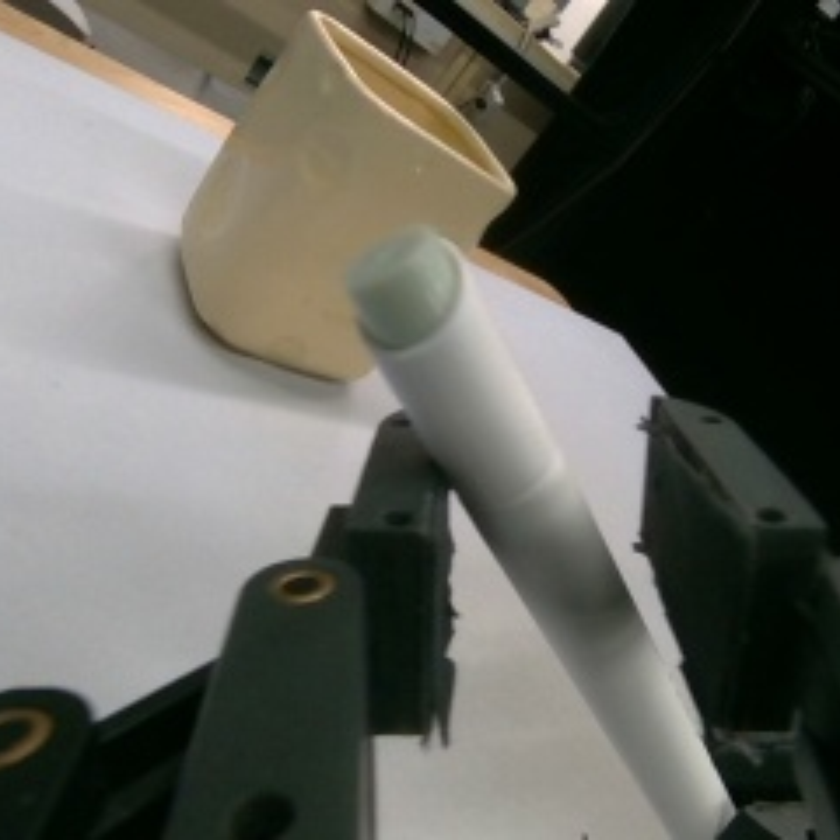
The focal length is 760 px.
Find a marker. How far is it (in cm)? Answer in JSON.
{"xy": [449, 372], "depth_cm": 8.1}
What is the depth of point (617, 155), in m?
1.510
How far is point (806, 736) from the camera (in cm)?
7.5
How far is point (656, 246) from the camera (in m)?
1.706
